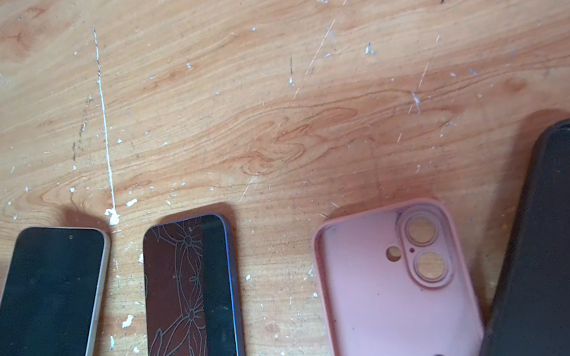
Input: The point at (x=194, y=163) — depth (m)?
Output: ~0.228 meters
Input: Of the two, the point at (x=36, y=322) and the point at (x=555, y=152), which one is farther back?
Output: the point at (x=36, y=322)
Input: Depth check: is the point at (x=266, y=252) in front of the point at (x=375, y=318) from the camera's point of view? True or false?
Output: false
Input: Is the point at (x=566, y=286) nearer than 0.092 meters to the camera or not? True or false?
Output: false
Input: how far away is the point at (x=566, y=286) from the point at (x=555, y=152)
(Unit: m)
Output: ~0.057 meters
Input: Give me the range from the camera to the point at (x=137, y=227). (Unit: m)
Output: ~0.236 meters
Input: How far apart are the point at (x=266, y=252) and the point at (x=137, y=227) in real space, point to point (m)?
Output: ~0.111 meters
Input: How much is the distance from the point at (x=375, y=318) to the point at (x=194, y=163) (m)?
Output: ~0.156 meters
